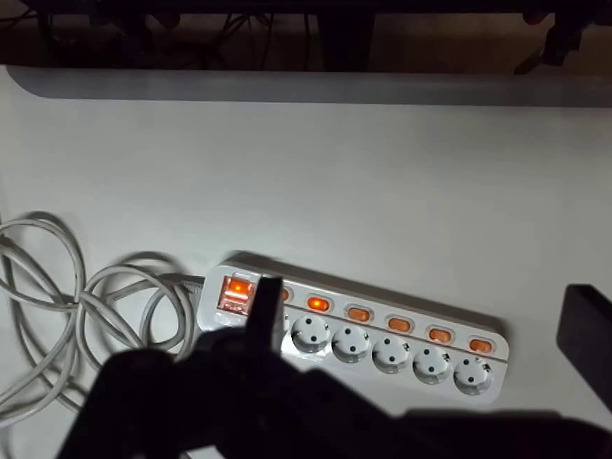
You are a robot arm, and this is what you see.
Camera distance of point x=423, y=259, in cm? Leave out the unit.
54.5

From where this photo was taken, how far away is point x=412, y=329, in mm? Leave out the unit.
513

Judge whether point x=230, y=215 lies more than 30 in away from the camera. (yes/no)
No.

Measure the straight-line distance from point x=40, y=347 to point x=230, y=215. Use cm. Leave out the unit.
25.7

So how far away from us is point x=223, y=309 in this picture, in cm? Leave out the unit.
52.3

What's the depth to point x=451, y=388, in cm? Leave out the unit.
51.0

